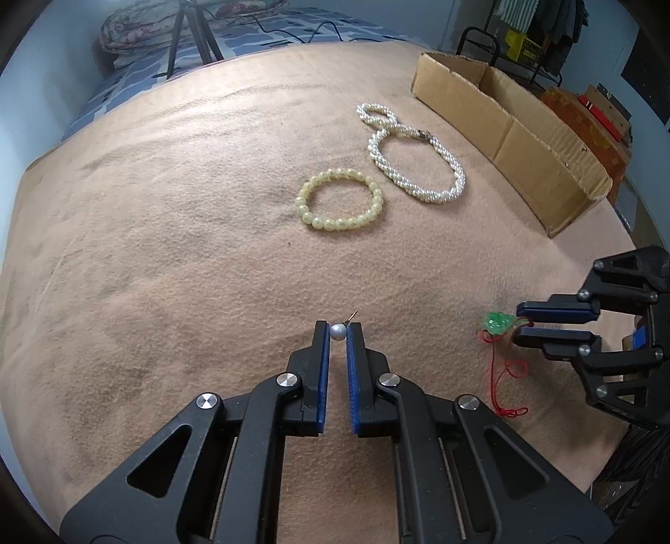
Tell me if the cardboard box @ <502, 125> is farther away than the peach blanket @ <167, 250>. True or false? True.
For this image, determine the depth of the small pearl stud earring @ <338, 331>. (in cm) 12.1
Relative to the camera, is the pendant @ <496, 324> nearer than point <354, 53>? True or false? True.
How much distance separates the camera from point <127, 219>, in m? 0.161
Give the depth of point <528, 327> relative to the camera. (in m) 0.118
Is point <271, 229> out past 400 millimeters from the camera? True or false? False.
